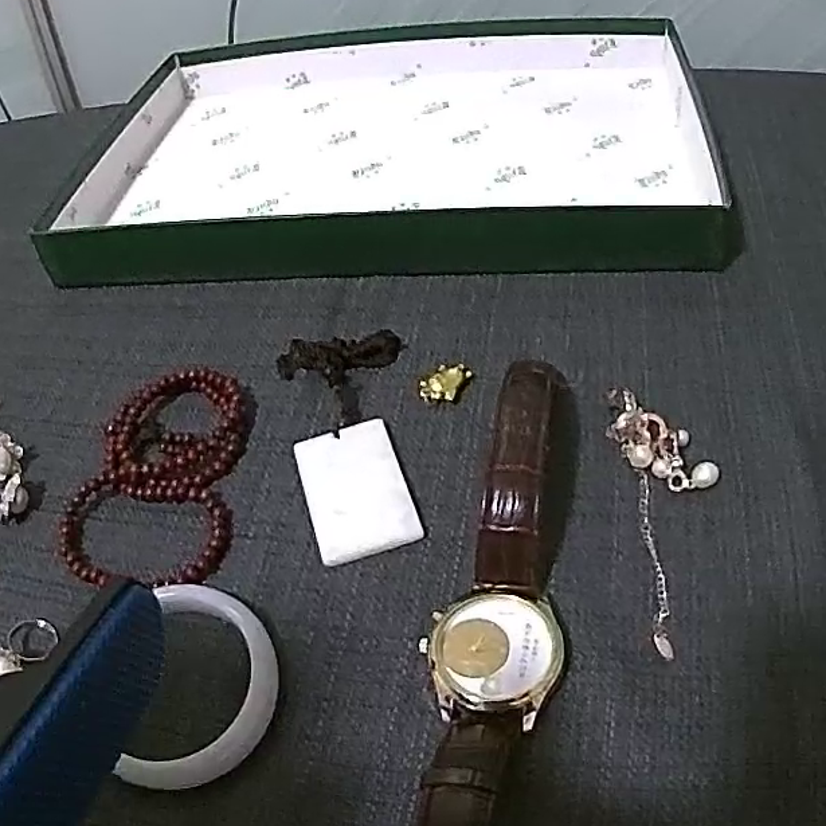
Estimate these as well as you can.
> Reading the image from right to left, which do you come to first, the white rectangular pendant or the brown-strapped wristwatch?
the brown-strapped wristwatch
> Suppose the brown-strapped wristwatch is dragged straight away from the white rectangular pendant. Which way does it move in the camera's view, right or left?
right
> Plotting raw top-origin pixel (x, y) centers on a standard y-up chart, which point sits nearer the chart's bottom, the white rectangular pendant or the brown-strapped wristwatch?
the white rectangular pendant
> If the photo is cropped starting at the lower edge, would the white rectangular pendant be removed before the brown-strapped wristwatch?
no
